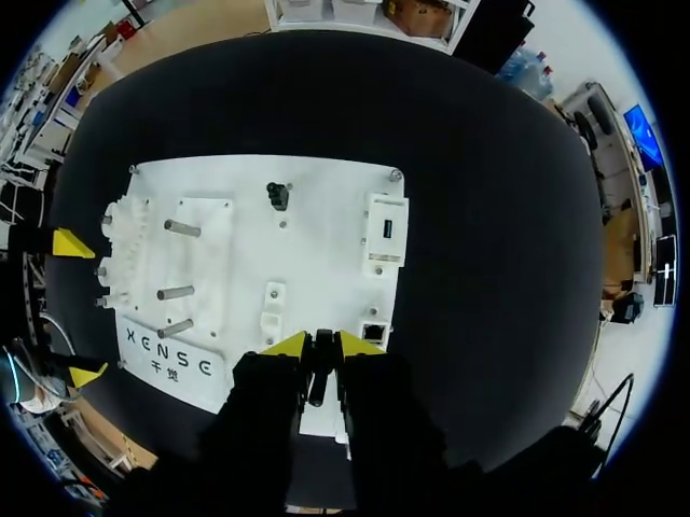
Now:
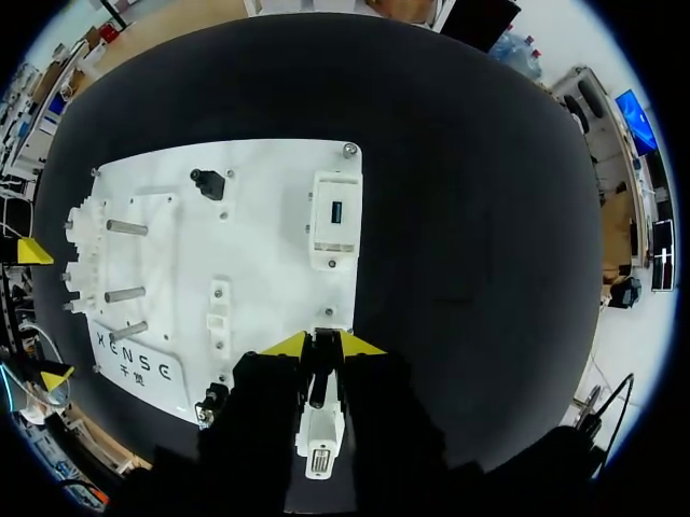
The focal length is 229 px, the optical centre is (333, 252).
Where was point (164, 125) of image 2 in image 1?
[212, 132]
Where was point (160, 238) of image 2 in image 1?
[213, 240]
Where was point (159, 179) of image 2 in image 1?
[211, 184]
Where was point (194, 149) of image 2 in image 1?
[249, 159]
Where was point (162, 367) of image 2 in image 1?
[203, 364]
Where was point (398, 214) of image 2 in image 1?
[431, 232]
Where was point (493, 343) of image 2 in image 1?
[503, 344]
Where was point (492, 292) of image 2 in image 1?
[504, 300]
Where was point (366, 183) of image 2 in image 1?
[410, 205]
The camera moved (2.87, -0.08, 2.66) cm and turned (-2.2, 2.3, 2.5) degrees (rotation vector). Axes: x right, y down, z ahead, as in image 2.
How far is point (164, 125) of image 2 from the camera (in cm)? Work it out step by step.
Match in image 1: (212, 132)
Lens distortion: too large to triangulate
Depth ≈ 15.3 cm
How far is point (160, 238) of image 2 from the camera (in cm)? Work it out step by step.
Match in image 1: (213, 240)
Lens distortion: too large to triangulate
Depth ≈ 14.2 cm
